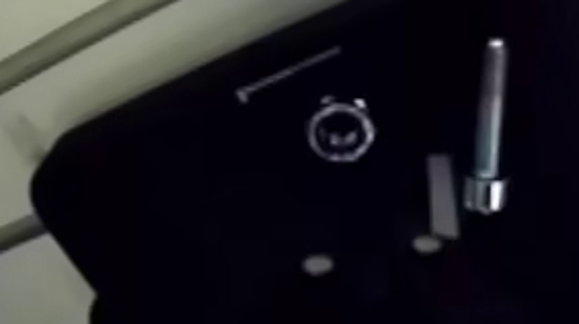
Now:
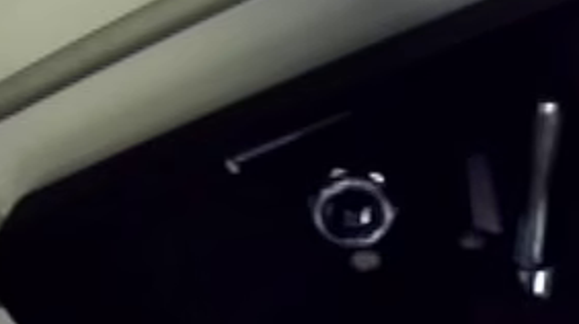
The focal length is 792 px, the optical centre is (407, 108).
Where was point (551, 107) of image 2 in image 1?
[499, 42]
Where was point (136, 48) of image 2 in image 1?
[163, 4]
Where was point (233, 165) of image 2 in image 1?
[243, 95]
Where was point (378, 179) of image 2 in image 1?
[361, 104]
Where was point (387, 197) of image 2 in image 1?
[368, 119]
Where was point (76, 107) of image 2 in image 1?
[113, 54]
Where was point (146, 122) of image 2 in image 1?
[171, 65]
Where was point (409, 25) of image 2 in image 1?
out of view
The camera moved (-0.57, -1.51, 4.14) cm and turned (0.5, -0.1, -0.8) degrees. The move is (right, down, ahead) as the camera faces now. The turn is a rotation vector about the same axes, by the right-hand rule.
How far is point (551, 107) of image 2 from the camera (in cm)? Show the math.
Same point in image 1: (499, 42)
Lens distortion: small
Without the rotation = (499, 42) rotated by (-0.5, 0.1, 0.8) degrees = (501, 50)
Shift in y = 50 - 107 = -57 px
Pixels from centre = 50 - 108 = -58 px
Depth = (focal length * move down - pixels from centre * move ahead) / shift = (792 * (-1.51) - (-58) * 4.14) / (-57) = (-1195.92 - (-240.12)) / (-57) = -955.8 / (-57) = 16.8 cm
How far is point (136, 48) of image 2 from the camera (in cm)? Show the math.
Same point in image 1: (163, 4)
Lens distortion: too large to triangulate
Depth: about 17.9 cm
